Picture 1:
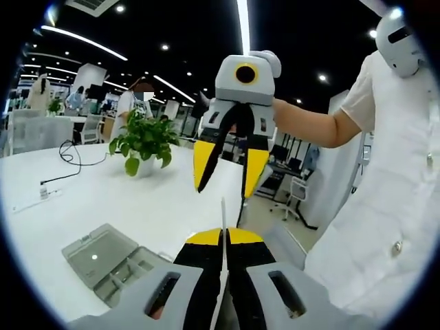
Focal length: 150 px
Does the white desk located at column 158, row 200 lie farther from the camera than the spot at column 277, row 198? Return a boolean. False
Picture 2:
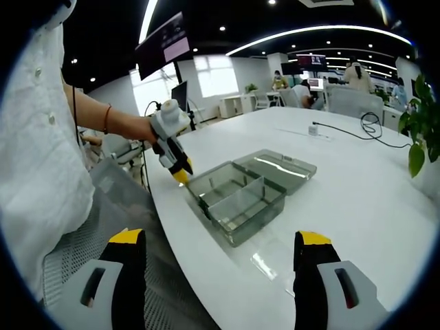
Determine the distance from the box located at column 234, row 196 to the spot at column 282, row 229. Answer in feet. Roughly 0.3 feet.
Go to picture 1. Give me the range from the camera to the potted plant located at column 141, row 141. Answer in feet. Roughly 1.9 feet.
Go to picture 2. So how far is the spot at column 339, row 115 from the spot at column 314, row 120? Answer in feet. Roughly 1.1 feet.
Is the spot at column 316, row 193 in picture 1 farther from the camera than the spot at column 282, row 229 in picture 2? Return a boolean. True
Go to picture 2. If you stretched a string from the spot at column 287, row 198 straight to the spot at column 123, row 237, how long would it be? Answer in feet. Roughly 0.9 feet.
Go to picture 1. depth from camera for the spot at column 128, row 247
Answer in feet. Roughly 0.7 feet.
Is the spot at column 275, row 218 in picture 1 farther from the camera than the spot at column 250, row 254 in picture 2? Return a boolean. True
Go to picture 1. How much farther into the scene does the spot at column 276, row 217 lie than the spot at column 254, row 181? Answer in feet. Roughly 6.8 feet.
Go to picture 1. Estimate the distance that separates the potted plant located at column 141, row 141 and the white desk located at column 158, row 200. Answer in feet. Roughly 0.9 feet.
